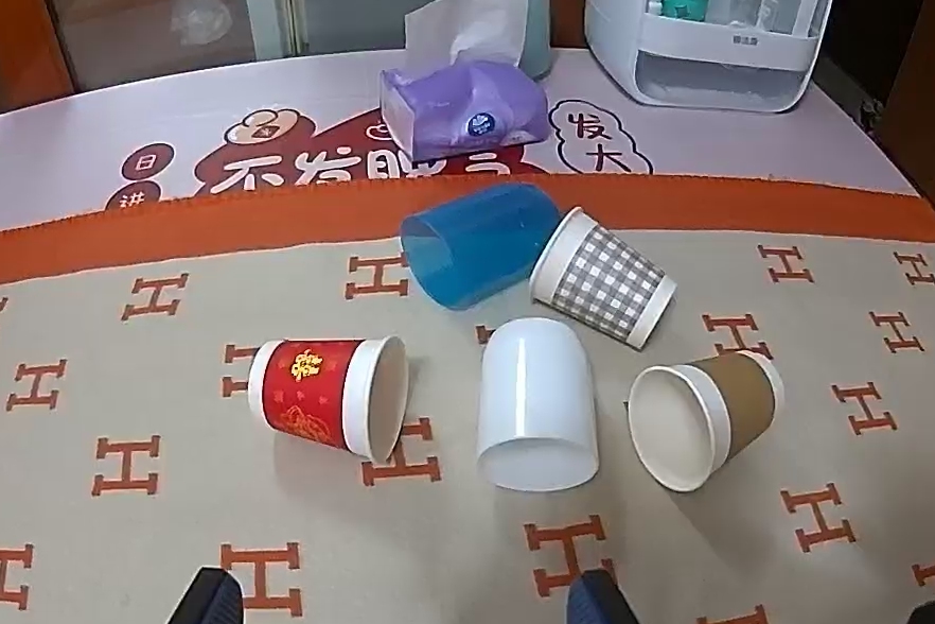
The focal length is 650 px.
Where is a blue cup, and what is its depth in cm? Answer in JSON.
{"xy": [474, 246], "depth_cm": 43.6}
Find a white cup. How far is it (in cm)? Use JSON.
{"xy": [539, 391], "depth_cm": 35.7}
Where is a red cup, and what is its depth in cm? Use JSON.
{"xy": [338, 395], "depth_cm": 35.5}
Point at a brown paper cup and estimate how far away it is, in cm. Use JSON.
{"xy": [698, 414], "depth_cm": 34.2}
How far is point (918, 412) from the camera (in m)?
0.41
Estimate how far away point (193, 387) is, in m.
0.43
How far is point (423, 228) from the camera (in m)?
0.44
